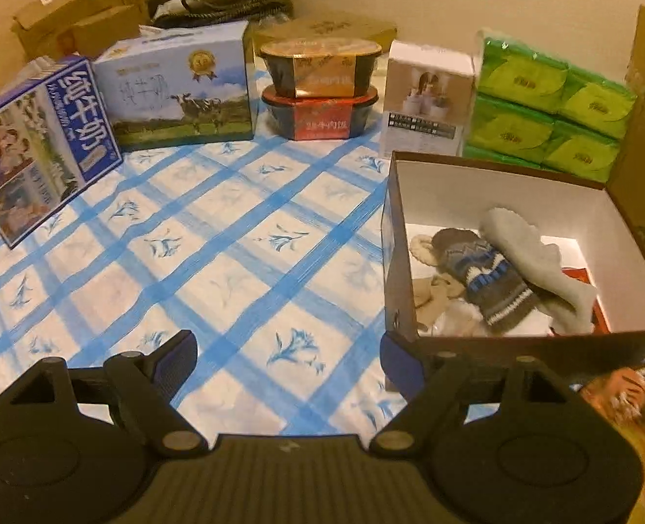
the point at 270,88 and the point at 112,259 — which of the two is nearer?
the point at 112,259

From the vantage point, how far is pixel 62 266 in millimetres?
439

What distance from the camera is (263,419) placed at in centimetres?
32.9

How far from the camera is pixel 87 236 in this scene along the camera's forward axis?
0.48 m

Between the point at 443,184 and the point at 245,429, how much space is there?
1.214 ft

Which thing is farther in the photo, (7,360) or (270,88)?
(270,88)

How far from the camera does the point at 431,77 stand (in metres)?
0.48

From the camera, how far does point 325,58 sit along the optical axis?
0.52m

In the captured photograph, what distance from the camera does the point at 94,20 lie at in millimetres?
699

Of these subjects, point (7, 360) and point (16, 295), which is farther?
point (16, 295)

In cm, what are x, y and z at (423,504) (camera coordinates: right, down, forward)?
(1.6, 3.7, 4.5)

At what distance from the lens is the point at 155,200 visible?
53.4 centimetres

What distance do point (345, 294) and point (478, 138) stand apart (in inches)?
12.37

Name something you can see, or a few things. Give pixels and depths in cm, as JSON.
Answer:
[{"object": "white box", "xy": [425, 100], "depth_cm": 51.2}, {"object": "blue checked tablecloth", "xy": [210, 256], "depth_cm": 46.1}, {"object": "open brown box", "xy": [542, 341], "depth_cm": 25.8}, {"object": "brown-and-blue patterned sock", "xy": [483, 281], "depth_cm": 39.7}, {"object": "grey fleecy sock", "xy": [537, 256], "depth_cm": 40.8}]

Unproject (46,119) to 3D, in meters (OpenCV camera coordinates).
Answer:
(-0.440, -0.228, 0.427)

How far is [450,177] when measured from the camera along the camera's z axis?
1.438 feet

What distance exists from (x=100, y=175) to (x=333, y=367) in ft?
1.77

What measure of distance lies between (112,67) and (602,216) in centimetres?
83.6
